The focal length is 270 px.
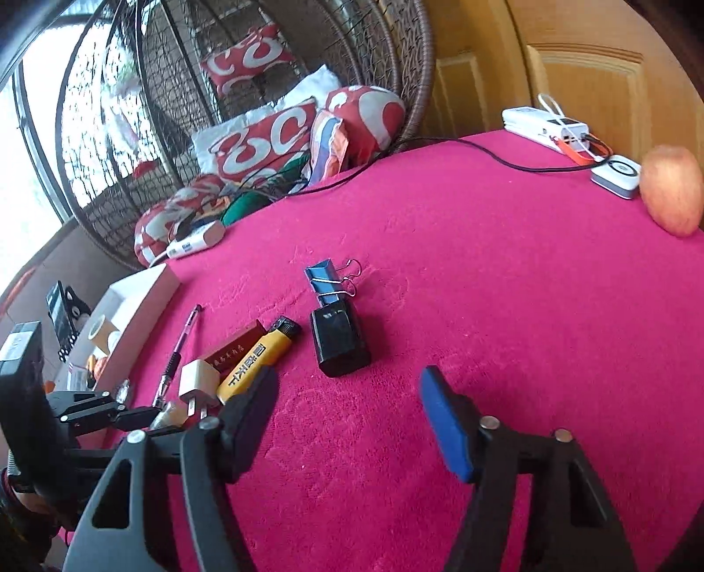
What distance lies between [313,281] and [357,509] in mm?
150

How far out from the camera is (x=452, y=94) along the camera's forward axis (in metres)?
0.51

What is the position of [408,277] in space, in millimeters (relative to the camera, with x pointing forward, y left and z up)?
(198, -44, 15)

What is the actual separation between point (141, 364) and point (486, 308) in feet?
1.20

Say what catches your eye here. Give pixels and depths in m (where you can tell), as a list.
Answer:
- white power strip [543, 125]: 0.246 m
- black charger [339, 343]: 0.153 m
- apple [671, 193]
- black cable [500, 159]

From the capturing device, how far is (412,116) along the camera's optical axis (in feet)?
1.21

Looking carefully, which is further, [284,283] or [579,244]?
[284,283]

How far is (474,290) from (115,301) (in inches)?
24.80

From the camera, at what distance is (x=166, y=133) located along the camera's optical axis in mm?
693

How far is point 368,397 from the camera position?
0.14 metres

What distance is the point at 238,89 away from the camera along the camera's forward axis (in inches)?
29.20

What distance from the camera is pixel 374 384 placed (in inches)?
5.85

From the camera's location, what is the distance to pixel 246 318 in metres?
0.24

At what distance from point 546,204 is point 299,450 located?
28.0 cm

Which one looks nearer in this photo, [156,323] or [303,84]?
[156,323]

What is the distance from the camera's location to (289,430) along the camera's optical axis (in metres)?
0.15

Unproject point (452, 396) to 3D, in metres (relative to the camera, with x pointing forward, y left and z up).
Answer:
(0.090, -0.038, -0.037)

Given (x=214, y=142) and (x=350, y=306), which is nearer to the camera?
(x=350, y=306)
